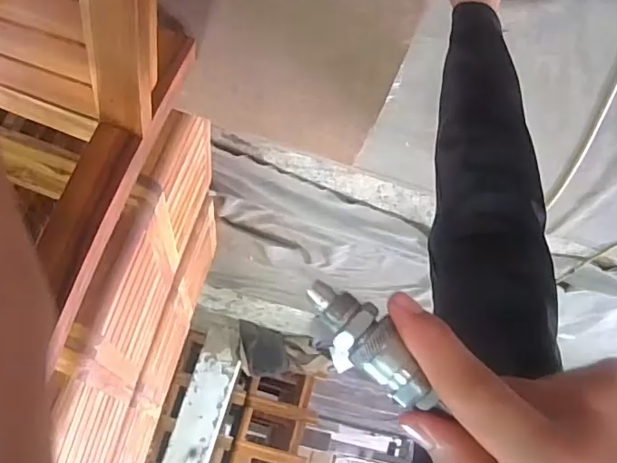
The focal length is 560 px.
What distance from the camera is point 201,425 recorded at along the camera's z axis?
3139mm

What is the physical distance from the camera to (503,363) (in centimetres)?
50.7

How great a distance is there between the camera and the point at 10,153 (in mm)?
985

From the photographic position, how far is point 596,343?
7.067ft

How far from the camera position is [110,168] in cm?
45.4

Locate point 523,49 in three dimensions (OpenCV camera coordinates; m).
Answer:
(0.367, -0.302, 0.861)

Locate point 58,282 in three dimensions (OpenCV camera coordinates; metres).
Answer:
(-0.195, 0.043, 0.408)

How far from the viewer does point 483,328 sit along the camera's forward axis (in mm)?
514

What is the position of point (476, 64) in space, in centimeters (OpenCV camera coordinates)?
(20.0, -19.5, 62.1)

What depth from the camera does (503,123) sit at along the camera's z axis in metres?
0.595

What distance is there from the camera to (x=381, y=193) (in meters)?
1.378

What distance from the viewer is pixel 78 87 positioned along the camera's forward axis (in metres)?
0.426
